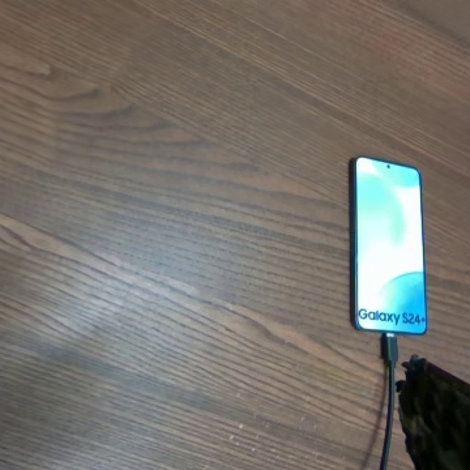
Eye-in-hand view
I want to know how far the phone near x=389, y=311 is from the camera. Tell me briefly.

Around 36.6 centimetres.

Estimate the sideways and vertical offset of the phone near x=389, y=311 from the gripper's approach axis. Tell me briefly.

Go 18.7 centimetres to the right and 14.8 centimetres down.

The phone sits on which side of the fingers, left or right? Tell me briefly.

The phone? right.

